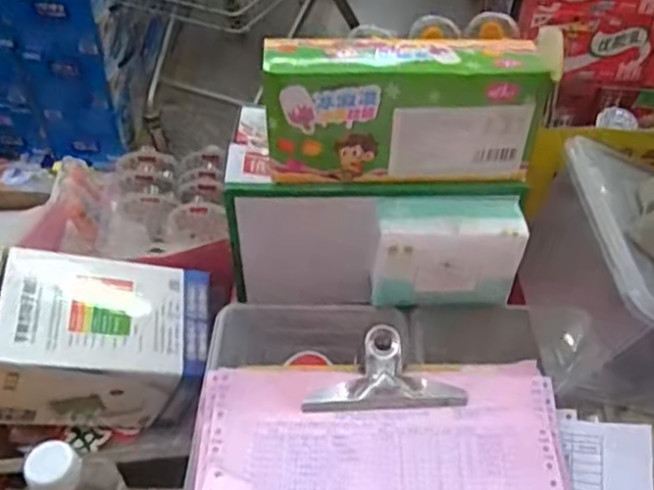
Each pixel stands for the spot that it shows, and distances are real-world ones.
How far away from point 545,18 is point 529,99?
1297mm

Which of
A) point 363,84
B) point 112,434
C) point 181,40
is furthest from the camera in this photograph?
point 181,40

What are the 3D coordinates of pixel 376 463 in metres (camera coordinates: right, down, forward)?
(0.034, 0.149, 0.459)

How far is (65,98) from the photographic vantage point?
71.60 inches

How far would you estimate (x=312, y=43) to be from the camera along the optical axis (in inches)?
19.81

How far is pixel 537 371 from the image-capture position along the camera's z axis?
0.49 m

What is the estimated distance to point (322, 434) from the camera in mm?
476

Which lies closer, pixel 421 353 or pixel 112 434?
pixel 421 353

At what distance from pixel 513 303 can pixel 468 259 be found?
0.07m

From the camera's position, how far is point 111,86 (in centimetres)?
177.4

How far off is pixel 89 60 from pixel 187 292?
4.198 ft

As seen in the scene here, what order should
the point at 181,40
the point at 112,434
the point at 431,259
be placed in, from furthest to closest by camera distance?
the point at 181,40 > the point at 112,434 > the point at 431,259

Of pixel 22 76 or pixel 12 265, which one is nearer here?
pixel 12 265

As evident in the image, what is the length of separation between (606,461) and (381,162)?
27.6 centimetres

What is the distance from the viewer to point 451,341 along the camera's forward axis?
55.2 centimetres

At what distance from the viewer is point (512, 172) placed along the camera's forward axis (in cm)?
53.1

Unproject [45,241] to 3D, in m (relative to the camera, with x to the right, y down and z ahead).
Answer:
(-0.296, -0.004, 0.748)

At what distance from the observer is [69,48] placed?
1.70m

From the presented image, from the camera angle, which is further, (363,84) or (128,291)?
(128,291)

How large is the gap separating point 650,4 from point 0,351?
1.61 meters

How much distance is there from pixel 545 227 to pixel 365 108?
0.19 m

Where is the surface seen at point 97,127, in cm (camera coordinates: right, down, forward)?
(-60.8, -31.4, 186.7)

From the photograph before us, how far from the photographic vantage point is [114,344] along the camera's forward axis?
1.794 ft
